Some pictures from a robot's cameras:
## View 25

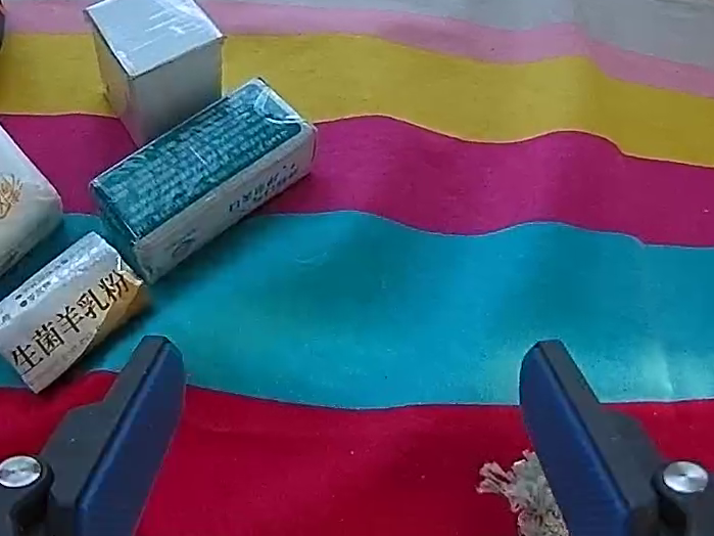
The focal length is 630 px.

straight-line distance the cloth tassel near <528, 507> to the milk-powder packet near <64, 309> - 14 cm.
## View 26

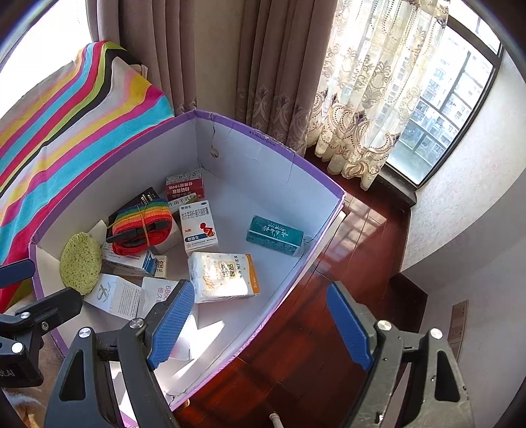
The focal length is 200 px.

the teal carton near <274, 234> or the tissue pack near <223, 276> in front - The tissue pack.
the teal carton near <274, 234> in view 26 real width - 4 cm.
